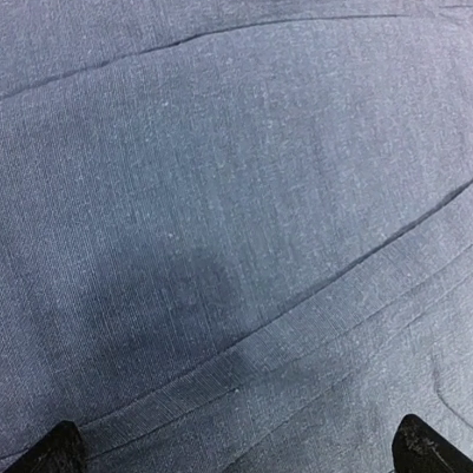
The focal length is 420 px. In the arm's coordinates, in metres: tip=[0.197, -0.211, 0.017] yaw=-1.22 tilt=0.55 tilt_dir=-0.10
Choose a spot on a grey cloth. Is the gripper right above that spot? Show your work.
Grey cloth: at (229, 214)
Spot straight below the gripper: (226, 427)
Gap right in the picture ≈ 0.001 m
Gap up in the picture ≈ 0.057 m
Picture right, in the arm's axes = (cos(yaw), sin(yaw)) = (cos(-1.22), sin(-1.22)) = (0.344, -0.939)
Picture up, in the arm's axes = (-sin(yaw), cos(yaw)) = (0.939, 0.344)
Move = gap right × picture right + gap up × picture up = 0.001 × (0.344, -0.939) + 0.057 × (0.939, 0.344) = (0.054, 0.019) m
New position = tip + move = (0.197, -0.211) + (0.054, 0.019) = (0.251, -0.192) m
Length of the move = √(0.054² + 0.019²) = 0.057 m
Lined up (within 0.02 m)? 0.057 ≥ 0.02, so no
